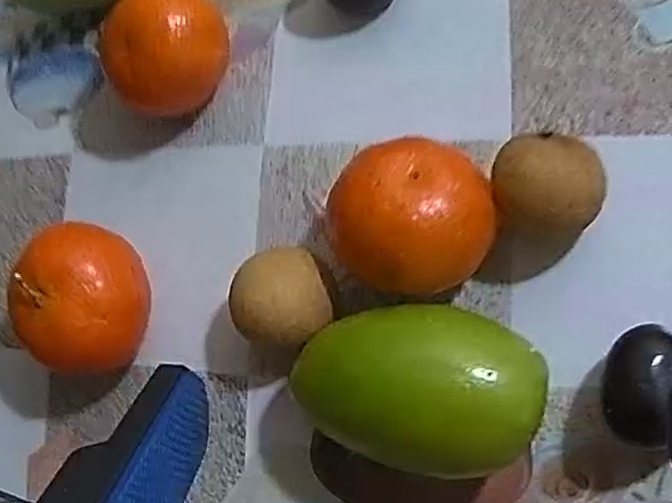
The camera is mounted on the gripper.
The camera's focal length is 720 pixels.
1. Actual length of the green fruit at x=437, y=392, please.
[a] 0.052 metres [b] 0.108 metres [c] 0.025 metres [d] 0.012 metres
a
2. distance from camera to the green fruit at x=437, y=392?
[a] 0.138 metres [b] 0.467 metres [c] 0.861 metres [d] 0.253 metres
a
